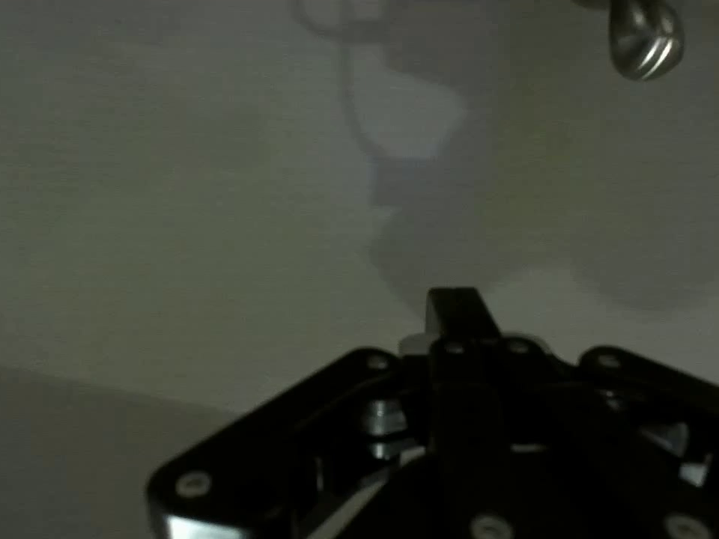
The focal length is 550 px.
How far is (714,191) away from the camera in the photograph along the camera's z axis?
386mm

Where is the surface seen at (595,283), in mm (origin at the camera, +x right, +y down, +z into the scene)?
(174, 10, 404)

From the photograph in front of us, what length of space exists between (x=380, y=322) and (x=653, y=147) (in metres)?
0.228

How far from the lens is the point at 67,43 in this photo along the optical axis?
388 millimetres

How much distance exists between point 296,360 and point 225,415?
0.078 meters

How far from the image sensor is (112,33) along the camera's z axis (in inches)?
15.24

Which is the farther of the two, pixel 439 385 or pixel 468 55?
pixel 468 55

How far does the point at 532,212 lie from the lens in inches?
15.60

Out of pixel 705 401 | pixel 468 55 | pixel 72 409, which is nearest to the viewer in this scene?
pixel 705 401

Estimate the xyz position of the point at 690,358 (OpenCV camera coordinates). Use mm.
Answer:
(249, 67, 414)

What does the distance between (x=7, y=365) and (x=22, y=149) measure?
180 mm

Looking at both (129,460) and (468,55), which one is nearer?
(468,55)

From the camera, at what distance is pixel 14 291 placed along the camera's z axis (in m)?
0.436

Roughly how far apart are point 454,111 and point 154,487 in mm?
348

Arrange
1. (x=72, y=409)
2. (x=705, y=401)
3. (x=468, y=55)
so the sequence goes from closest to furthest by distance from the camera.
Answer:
(x=705, y=401) → (x=468, y=55) → (x=72, y=409)

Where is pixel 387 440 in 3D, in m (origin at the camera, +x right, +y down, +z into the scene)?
(0.006, 0.039, 0.124)

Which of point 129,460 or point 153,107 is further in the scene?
point 129,460

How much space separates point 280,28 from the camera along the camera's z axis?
0.381 metres

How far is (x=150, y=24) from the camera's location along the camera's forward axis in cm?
38.5

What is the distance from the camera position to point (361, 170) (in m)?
0.399

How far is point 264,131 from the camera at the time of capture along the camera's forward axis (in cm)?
39.8

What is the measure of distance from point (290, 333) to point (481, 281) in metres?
0.152

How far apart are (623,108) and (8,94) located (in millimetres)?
434
